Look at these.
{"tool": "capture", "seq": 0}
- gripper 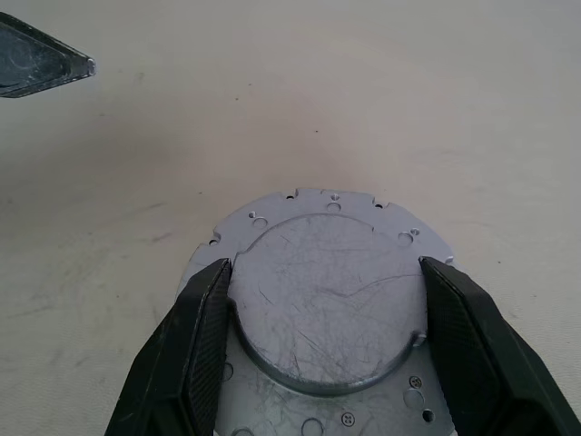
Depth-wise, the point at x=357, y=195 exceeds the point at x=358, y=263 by 2 centimetres.
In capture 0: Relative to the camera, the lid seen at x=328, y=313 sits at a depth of 9 centimetres.
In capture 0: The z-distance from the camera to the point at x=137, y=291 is 14 centimetres.
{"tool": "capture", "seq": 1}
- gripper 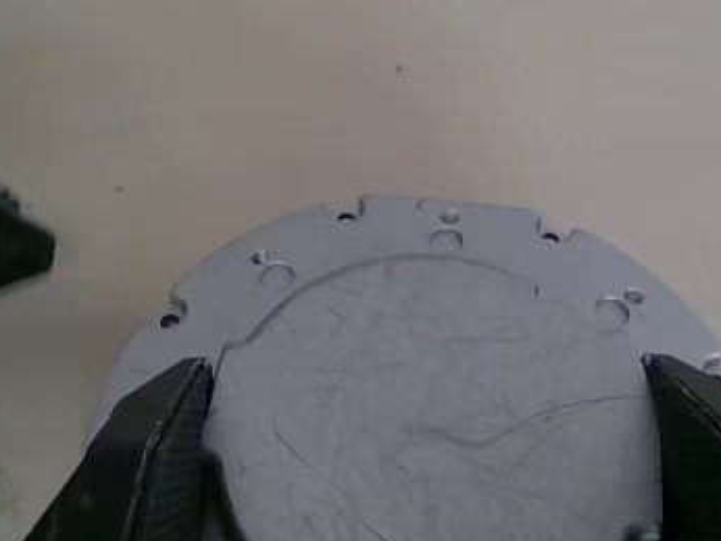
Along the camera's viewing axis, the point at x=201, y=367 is 10 centimetres out.
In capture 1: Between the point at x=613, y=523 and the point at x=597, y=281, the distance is 4 centimetres.
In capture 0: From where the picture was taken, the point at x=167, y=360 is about 7 centimetres away.
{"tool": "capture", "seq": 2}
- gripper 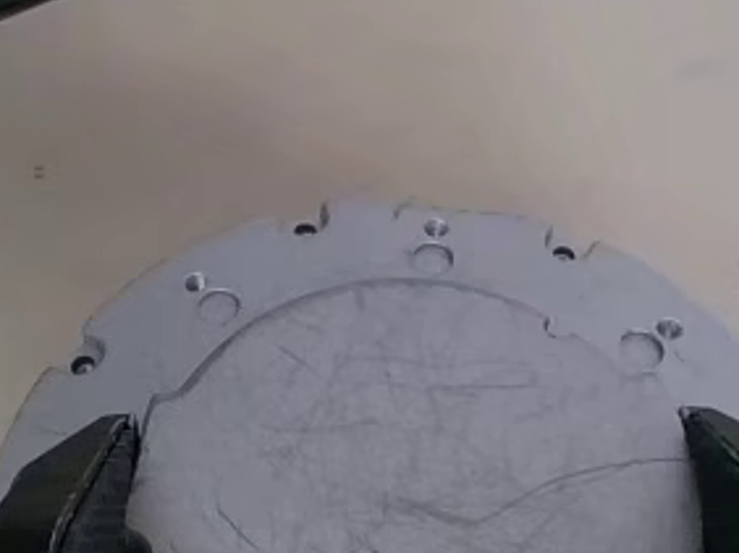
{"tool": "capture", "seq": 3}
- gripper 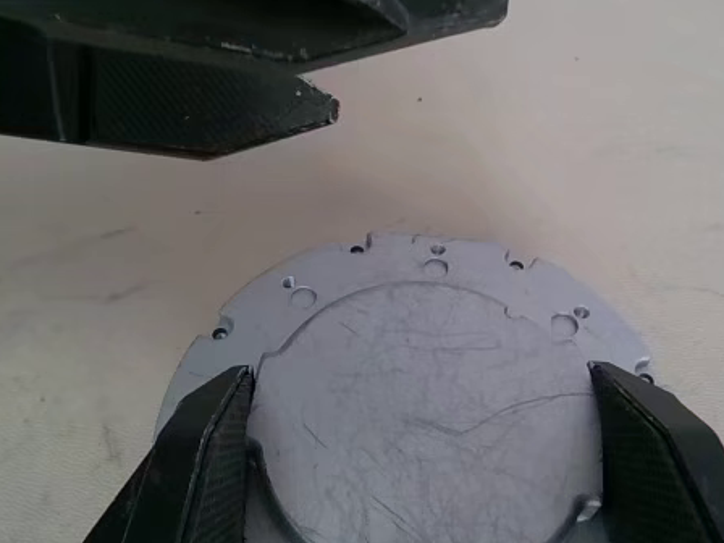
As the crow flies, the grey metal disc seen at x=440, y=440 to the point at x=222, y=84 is 7 centimetres.
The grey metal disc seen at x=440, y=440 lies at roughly 9 centimetres from the camera.
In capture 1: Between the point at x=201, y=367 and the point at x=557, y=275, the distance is 5 centimetres.
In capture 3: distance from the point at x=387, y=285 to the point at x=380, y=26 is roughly 5 centimetres
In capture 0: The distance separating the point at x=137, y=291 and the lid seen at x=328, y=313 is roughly 9 centimetres.
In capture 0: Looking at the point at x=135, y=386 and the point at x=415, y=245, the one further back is the point at x=415, y=245.
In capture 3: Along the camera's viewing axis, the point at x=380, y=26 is 7 centimetres out.
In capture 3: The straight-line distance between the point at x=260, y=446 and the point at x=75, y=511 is 6 centimetres.
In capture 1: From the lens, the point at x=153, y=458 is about 8 centimetres away.
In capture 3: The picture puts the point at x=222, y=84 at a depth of 12 centimetres.
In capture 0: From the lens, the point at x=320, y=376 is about 8 centimetres away.
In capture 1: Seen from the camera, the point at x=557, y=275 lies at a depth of 11 centimetres.
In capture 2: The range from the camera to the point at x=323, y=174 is 17 centimetres.
